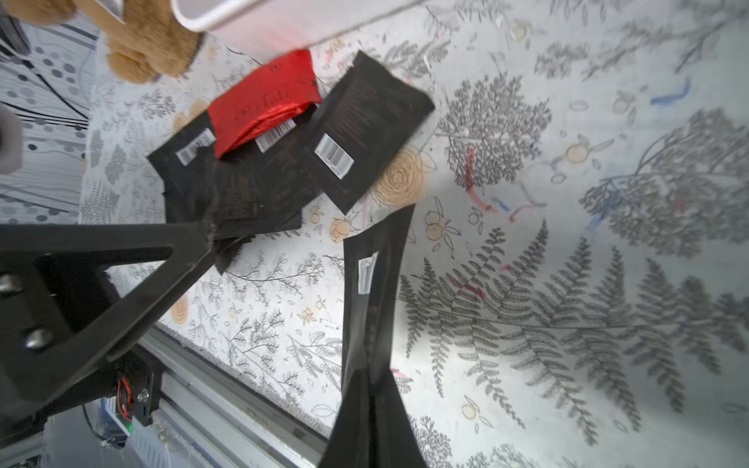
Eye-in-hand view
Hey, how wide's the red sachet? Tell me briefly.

The breadth of the red sachet is about 46 millimetres.

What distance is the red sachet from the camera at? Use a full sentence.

The camera is separated from the red sachet by 206 millimetres.

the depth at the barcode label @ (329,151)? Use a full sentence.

From the look of it, the barcode label @ (329,151) is 194 millimetres from the camera.

